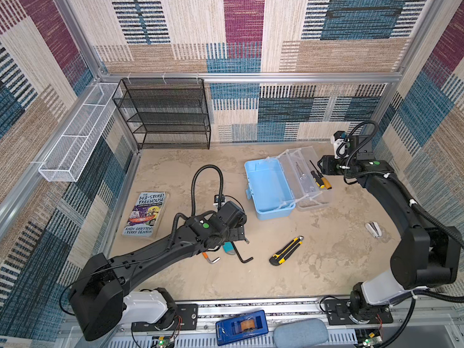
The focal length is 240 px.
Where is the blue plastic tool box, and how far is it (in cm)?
(269, 187), 106.5 cm
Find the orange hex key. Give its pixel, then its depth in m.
(205, 254), 0.872 m
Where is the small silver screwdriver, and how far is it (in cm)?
(302, 176), 95.1 cm
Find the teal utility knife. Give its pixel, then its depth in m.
(228, 247), 0.885 m
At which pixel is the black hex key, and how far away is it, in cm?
(250, 259), 86.5 cm
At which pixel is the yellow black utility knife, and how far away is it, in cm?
(279, 258), 85.4 cm
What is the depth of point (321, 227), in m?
0.946
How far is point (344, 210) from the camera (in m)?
0.985
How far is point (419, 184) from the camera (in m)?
0.891
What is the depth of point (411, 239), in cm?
44.6
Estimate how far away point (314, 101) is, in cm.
109.6
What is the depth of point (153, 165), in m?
1.161
